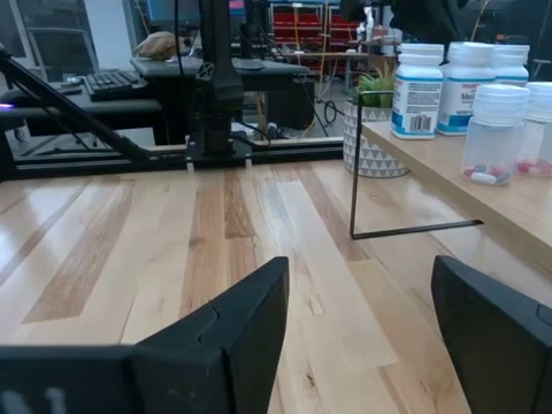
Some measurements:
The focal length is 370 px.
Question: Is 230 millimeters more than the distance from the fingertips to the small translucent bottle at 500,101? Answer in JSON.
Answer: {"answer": true}

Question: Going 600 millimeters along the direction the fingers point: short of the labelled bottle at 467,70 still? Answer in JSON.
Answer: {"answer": false}

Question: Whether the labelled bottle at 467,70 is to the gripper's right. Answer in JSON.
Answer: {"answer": true}

